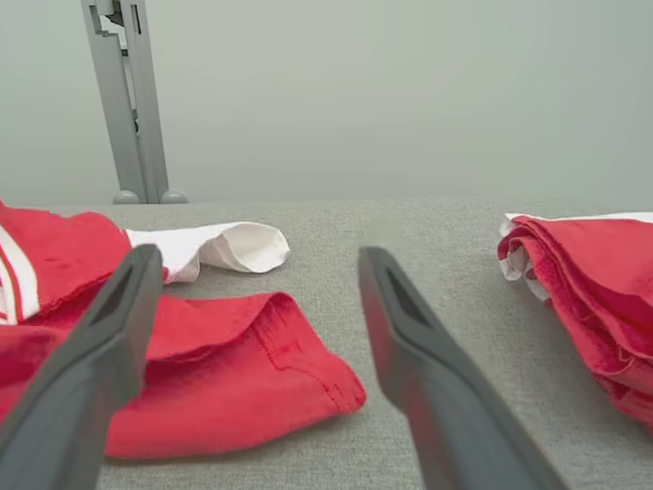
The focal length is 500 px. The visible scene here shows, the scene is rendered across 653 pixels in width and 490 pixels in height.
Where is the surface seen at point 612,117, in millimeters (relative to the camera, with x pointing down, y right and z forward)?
(-180, 395, 753)

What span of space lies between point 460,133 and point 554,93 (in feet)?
0.43

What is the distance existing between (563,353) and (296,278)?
0.505ft

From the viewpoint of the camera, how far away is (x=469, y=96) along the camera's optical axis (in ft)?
2.33

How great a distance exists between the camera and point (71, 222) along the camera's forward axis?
0.30m

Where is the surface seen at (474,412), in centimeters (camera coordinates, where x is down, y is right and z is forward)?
(2.3, 2.0, 7.4)

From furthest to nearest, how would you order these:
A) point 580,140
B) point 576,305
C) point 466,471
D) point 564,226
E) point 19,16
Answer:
point 580,140 → point 19,16 → point 564,226 → point 576,305 → point 466,471

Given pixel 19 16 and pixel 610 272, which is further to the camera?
pixel 19 16

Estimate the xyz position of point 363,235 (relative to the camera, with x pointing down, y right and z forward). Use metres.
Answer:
(-0.007, 0.027, 0.383)

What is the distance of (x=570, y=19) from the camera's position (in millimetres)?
672

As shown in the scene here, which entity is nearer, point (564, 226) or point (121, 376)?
point (121, 376)

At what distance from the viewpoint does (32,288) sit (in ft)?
0.82

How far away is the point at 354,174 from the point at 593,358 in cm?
54.5

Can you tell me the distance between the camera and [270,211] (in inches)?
16.31

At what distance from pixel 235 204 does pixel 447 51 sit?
40.4 cm

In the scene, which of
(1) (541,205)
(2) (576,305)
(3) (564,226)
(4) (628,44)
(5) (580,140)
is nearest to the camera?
(2) (576,305)

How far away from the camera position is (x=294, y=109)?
0.68 metres

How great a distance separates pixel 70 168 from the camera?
0.69 meters

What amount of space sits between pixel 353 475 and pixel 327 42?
1.828 feet

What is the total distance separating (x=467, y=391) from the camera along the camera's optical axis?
0.250 ft

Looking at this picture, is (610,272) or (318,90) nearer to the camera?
(610,272)

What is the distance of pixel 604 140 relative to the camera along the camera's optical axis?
2.527 ft

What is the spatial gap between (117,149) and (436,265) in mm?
524
